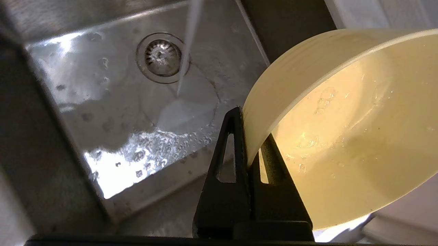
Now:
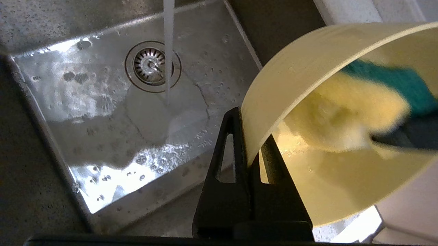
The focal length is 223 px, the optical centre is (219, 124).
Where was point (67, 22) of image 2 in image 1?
[81, 13]
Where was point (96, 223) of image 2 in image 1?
[111, 208]
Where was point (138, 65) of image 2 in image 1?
[149, 56]
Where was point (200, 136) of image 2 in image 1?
[208, 127]
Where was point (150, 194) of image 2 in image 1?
[161, 182]
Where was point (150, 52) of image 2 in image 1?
[160, 44]
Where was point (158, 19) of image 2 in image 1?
[168, 11]
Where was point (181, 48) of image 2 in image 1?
[190, 40]
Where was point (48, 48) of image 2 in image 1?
[61, 37]
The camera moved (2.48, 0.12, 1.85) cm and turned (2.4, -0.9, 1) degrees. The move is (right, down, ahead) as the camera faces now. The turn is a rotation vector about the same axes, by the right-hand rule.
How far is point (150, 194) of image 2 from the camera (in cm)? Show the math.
In image 1: (161, 182)
Lens distortion: small
Corrected for the turn = (161, 182) rotated by (-2.4, 0.9, -1) degrees = (165, 193)
Parallax in x = 165 − 150 = 15 px
Pixels from centre = 165 − 219 = -54 px
Depth = (focal length × move right − pixels from centre × move ahead) / parallax = (223 × 2.48 − (-54) × 1.85) / 15 = (553.04 − (-99.9)) / 15 = 652.94 / 15 = 43.5 cm
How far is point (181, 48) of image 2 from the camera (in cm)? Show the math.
In image 1: (190, 40)
Lens distortion: small
Corrected for the turn = (190, 40) rotated by (-2.4, 0.9, -1) degrees = (193, 51)
Parallax in x = 193 − 181 = 12 px
Pixels from centre = 193 − 219 = -26 px
Depth = (focal length × move right − pixels from centre × move ahead) / parallax = (223 × 2.48 − (-26) × 1.85) / 12 = (553.04 − (-48.1)) / 12 = 601.14 / 12 = 50.1 cm
